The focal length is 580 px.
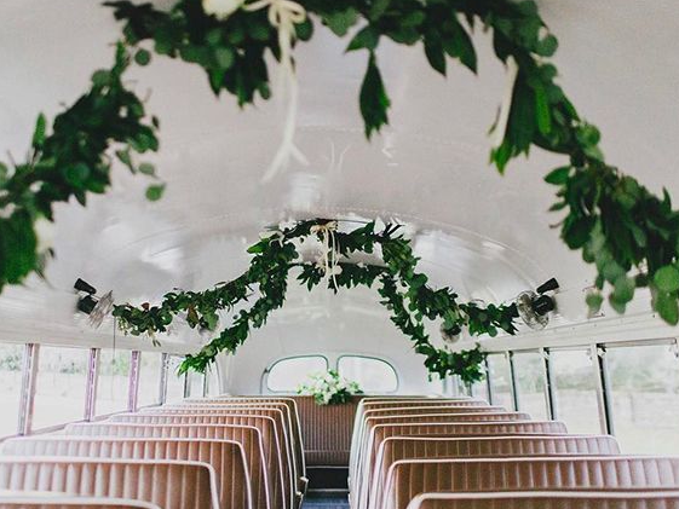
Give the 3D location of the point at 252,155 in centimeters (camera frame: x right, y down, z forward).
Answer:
(-48, -54, 316)

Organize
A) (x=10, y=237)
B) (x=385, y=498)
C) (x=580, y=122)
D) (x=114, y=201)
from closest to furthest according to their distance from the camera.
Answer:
(x=10, y=237) < (x=580, y=122) < (x=385, y=498) < (x=114, y=201)

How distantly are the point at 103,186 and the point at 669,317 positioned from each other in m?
1.29

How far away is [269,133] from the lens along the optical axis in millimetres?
2908

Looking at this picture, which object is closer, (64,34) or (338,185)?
(64,34)

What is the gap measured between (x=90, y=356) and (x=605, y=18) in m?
5.32

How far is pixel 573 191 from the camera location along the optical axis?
4.35 feet

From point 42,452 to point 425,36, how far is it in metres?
2.70

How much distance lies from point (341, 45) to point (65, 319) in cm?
336

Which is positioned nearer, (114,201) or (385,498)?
(385,498)

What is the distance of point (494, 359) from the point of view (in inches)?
288

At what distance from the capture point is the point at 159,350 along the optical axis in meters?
7.33

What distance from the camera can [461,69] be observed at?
2181 mm

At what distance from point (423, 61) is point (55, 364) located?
4.15 m

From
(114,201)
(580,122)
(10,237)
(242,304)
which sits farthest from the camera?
(242,304)

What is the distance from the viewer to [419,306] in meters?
4.45

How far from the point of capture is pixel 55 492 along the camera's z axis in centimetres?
216

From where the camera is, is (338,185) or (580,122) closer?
(580,122)

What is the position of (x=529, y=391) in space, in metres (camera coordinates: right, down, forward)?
(2.00, 1.44, 6.18)

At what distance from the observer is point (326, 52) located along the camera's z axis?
219 centimetres

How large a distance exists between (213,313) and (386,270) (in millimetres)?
1724

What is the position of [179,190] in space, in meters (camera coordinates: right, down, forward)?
(-1.02, -0.41, 3.65)

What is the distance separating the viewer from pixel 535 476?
7.84 feet
